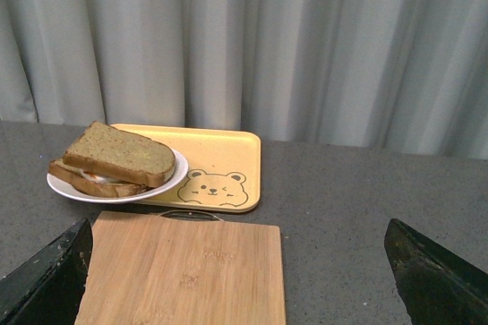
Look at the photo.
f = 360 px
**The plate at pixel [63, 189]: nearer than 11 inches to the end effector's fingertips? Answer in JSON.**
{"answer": false}

